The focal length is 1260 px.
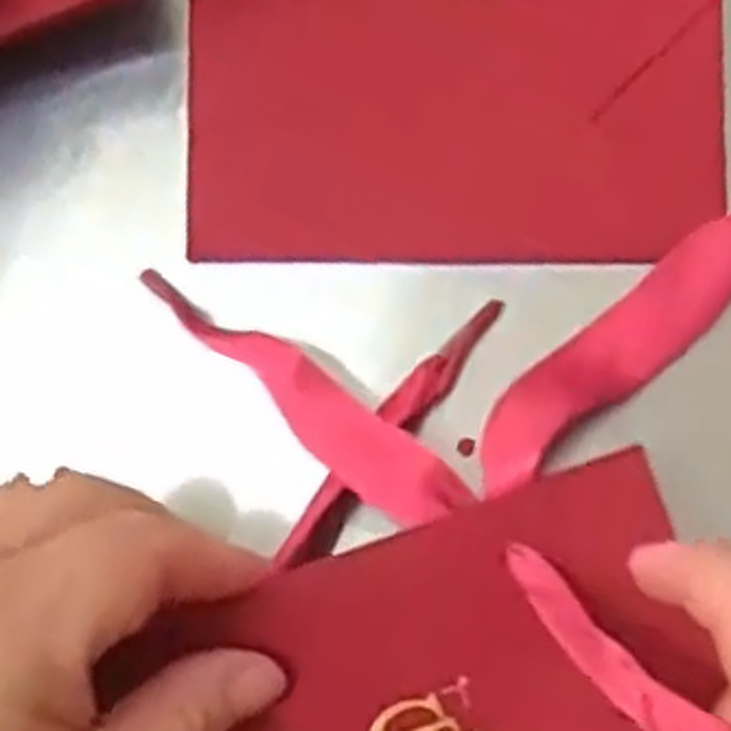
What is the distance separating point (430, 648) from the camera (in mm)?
289

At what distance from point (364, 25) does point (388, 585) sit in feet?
0.489

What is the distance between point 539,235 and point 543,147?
0.075ft

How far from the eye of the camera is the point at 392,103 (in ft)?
1.092

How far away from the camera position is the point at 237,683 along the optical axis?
282mm

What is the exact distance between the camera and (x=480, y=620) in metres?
0.289

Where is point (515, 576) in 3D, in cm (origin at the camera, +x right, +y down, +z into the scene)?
(3.5, 4.9, 28.5)

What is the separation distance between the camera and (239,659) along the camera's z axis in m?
0.285

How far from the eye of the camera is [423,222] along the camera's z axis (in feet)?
1.063

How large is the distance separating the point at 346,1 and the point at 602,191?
0.280 ft

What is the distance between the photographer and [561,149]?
32.4 cm

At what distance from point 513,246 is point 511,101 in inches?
1.52

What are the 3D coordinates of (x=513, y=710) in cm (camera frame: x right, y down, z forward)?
(3.5, 8.1, 28.8)

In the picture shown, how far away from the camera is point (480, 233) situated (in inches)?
12.72

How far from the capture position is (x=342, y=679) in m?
0.290

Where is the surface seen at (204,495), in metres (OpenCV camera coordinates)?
(-0.045, 0.037, 0.360)
